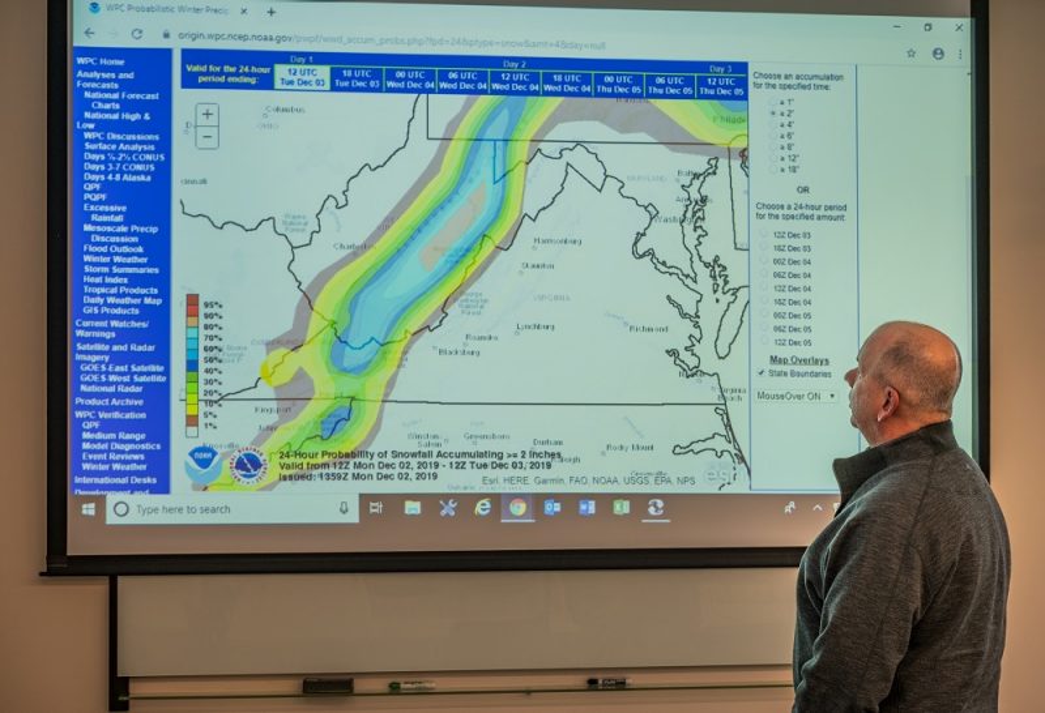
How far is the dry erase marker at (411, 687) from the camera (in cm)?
245.1
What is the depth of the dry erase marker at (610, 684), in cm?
248.2
